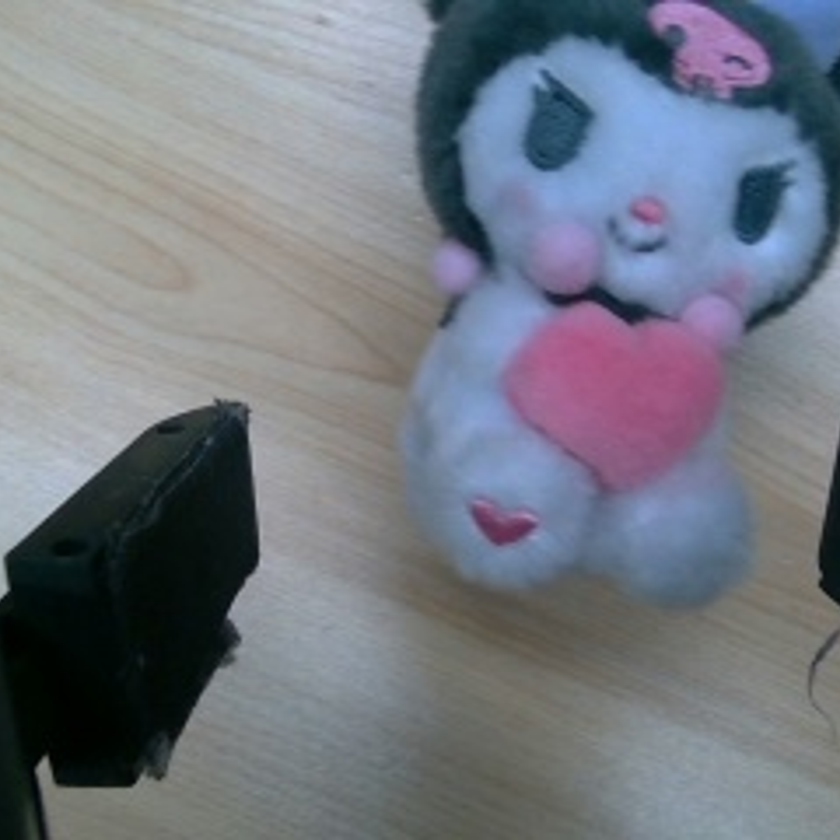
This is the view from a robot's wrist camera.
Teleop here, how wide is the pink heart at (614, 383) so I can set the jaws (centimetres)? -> Roughly 2.6 centimetres.
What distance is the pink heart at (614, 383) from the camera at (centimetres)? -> That's 10.2 centimetres.
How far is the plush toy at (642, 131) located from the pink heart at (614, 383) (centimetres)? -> 3.5 centimetres or so.
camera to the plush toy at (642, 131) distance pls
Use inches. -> Estimated at 4.1 inches.
